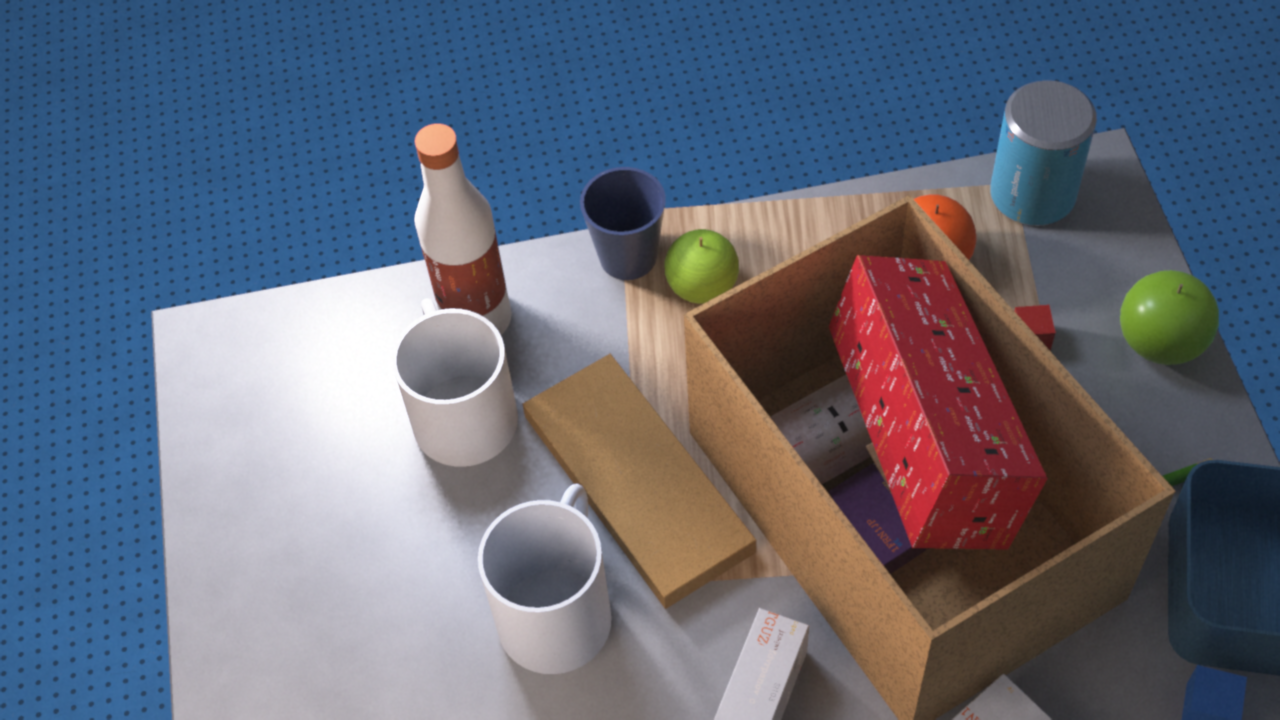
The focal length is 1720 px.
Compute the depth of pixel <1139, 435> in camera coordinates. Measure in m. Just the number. 1.37
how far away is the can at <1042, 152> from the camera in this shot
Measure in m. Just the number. 1.40
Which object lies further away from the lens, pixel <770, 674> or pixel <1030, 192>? pixel <1030, 192>
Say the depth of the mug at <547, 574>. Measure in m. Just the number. 1.32
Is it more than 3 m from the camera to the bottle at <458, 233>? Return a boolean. false
